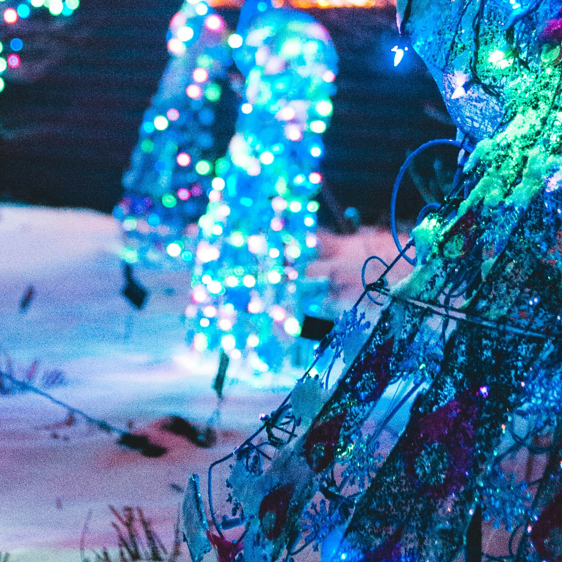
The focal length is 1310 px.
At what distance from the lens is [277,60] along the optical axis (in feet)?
24.5

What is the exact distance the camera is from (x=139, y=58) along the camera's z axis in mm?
15641

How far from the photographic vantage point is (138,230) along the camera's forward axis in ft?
36.2

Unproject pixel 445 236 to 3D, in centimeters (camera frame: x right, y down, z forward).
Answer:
(30, -8, 243)

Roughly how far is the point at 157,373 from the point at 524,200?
5627 millimetres

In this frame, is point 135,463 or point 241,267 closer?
point 135,463

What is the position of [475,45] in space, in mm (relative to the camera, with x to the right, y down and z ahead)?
(370, -451, 2513)

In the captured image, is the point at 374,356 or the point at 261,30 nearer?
the point at 374,356

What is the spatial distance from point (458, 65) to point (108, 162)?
13624mm

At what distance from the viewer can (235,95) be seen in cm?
1500

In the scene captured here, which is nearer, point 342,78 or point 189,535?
point 189,535

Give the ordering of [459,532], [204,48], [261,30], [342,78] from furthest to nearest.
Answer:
[342,78], [204,48], [261,30], [459,532]

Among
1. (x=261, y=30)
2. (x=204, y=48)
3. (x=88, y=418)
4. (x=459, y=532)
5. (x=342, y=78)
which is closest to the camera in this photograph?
(x=459, y=532)

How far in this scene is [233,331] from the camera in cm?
751

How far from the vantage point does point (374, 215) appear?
524 inches

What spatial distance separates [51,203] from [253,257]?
9236 mm

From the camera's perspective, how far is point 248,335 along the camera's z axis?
7.54 meters

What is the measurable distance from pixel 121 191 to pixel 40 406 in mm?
8875

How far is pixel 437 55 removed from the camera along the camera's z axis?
261 centimetres

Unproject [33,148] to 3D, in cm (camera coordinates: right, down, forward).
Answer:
(-317, -170, 1655)

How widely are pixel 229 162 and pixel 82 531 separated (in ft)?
11.0

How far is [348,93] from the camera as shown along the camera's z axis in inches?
542

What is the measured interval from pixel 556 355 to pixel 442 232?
0.31m
